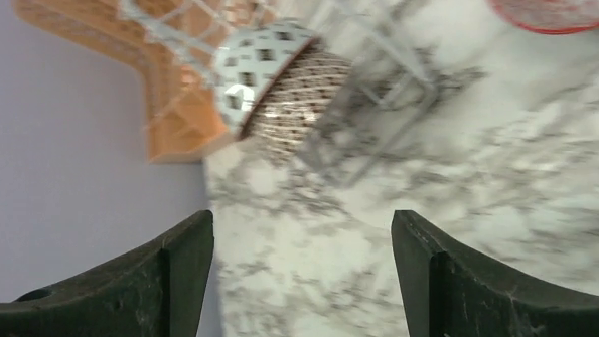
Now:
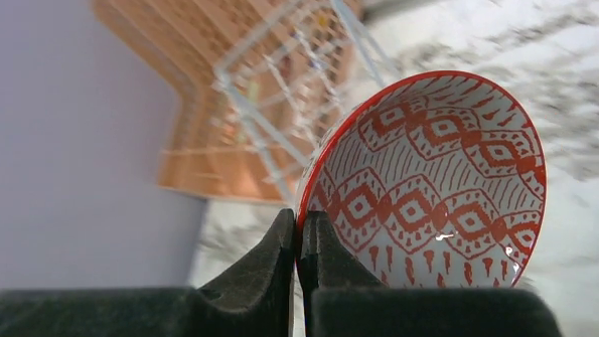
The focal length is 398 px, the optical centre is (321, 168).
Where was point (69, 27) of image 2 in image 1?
[5, 40]
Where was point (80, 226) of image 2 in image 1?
[91, 219]
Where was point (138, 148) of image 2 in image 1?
[117, 132]
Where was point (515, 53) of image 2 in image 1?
out of view
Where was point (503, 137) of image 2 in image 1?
out of view
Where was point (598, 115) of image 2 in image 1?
out of view
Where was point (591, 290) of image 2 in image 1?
[536, 42]
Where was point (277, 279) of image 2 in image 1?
on the gripper
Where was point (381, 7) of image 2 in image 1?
out of view
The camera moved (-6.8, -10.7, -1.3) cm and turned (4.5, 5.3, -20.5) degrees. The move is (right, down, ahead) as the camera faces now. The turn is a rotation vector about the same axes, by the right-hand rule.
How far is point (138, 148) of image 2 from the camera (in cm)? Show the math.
In image 1: (117, 132)
Lens distortion: small
Corrected for the turn = (117, 132) rotated by (-4.5, -5.3, 20.5) degrees = (93, 83)
Parallax in y = 83 - 148 = -65 px
Pixels from centre = 83 - 168 = -85 px
Depth = (focal length · move down - pixels from centre · move ahead) / parallax = (398 · (-10.7) - (-85) · (-1.3)) / (-65) = (-4258.6 - 110.5) / (-65) = -4369.1 / (-65) = 67.2 cm
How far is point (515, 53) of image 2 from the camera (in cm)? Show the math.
In image 1: out of view, so can't triangulate
Depth by eye ≈ 40.4 cm
